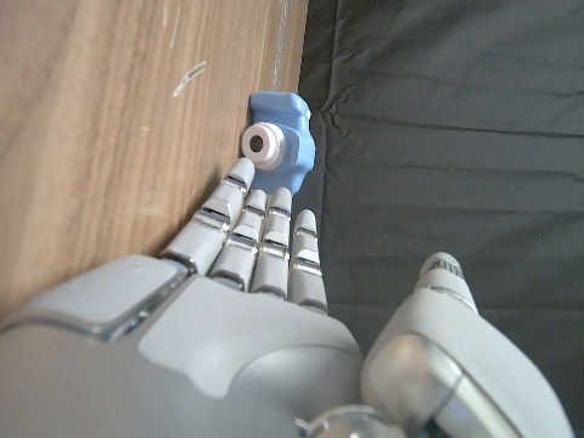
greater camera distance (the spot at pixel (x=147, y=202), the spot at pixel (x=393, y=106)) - The spot at pixel (x=393, y=106)
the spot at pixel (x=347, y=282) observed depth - 0.68 metres
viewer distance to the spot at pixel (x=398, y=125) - 0.72 metres
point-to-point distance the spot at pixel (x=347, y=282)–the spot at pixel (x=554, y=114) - 0.67 metres
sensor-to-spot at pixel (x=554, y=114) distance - 0.67 metres
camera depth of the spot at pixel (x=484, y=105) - 0.69 metres
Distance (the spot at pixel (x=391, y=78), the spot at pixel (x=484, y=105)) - 0.25 metres
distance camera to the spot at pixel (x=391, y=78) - 0.74 metres
